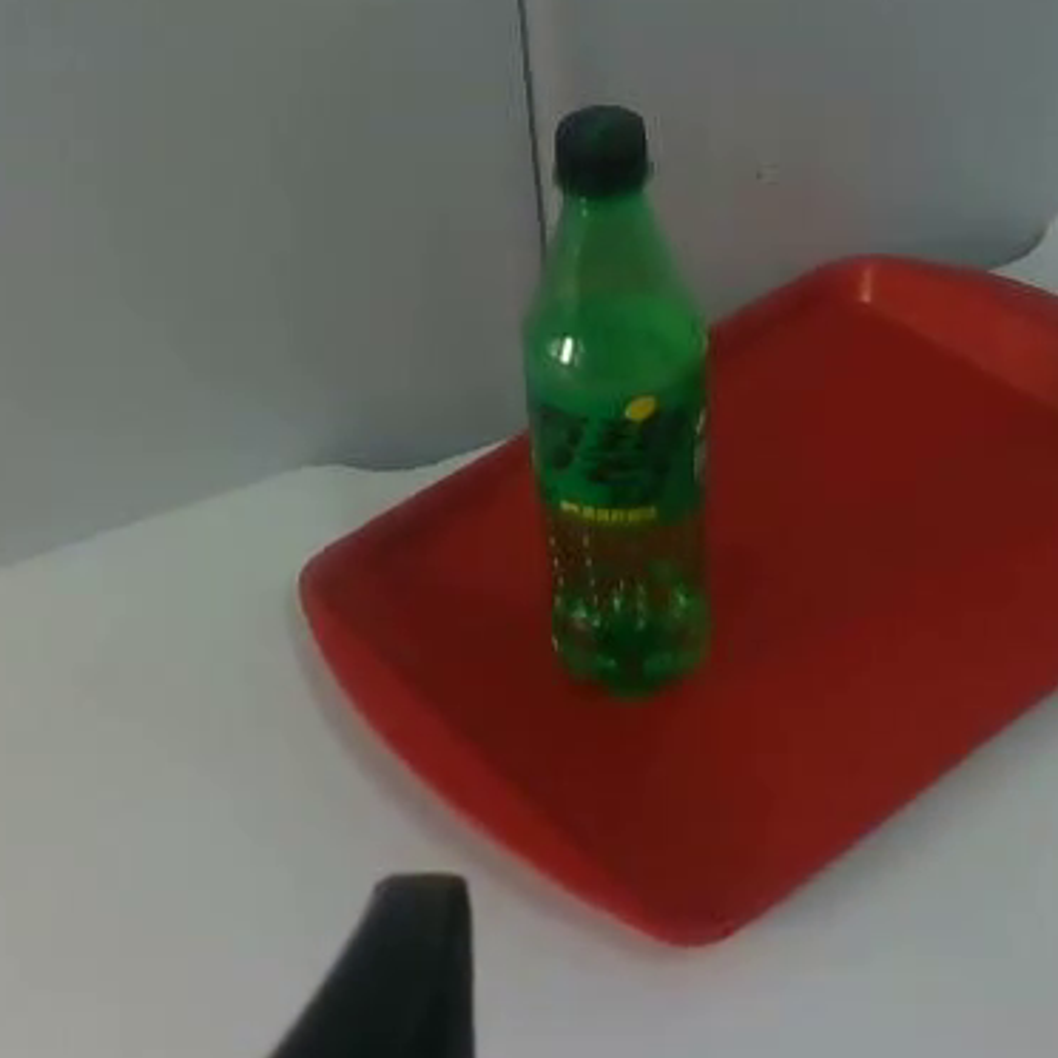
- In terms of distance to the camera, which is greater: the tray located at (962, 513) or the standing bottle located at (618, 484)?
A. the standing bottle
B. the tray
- B. the tray
